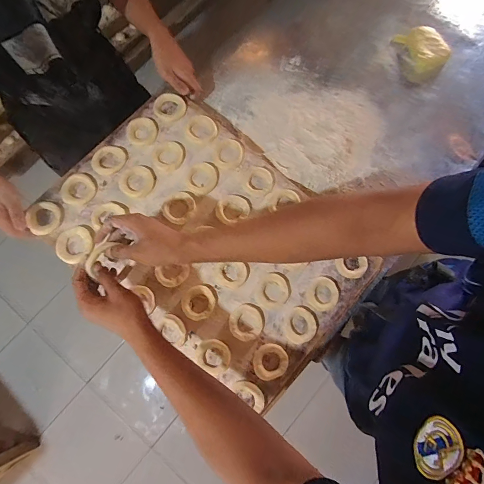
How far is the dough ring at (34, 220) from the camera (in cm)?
66.0
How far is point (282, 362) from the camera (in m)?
0.597
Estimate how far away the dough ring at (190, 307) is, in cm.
62.9
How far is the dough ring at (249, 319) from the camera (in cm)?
61.9
